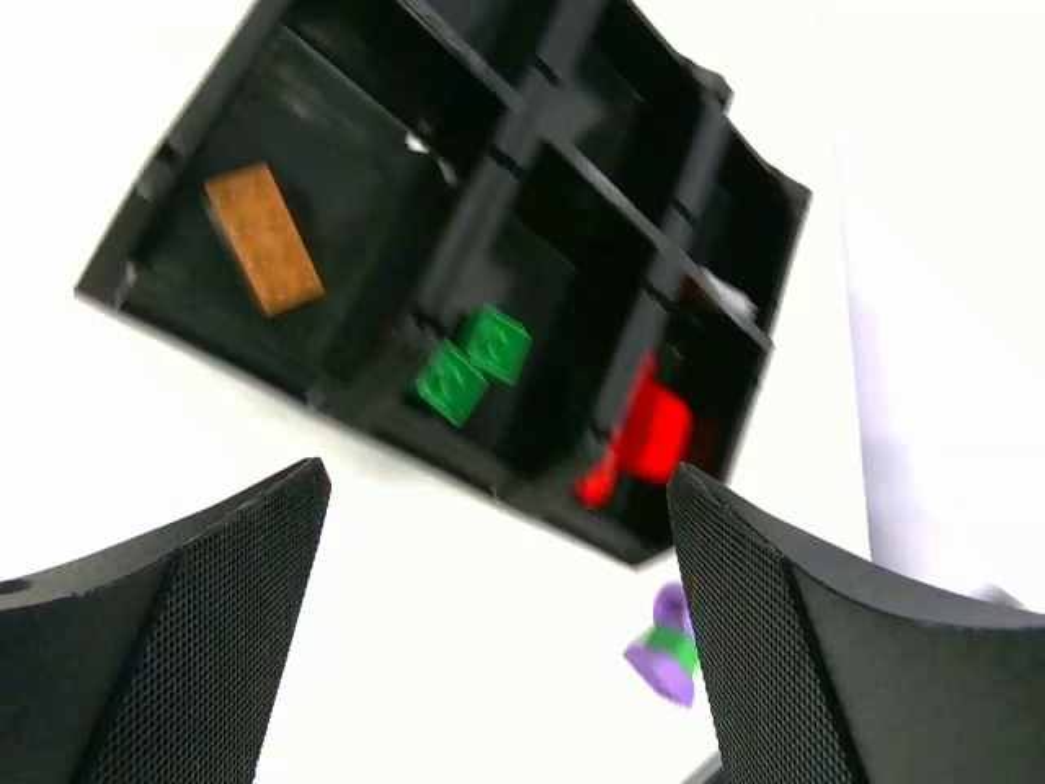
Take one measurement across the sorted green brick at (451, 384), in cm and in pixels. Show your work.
Real size ≈ 3.5 cm
Edge pixels: (433, 409), (469, 361)
Apparent size = √((469 − 433)² + (409 − 361)²) = 60 px
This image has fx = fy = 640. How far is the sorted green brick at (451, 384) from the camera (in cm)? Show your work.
Depth = focal length × real size ÷ apparent size = 640 × 3.5 ÷ 60 = 37.3 cm
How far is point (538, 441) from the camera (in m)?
0.375
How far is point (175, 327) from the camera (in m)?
0.271
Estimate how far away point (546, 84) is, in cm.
32.9
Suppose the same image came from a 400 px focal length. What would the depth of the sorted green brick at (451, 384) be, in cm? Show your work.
Depth = focal length × real size ÷ apparent size = 400 × 3.5 ÷ 60 = 23.3 cm
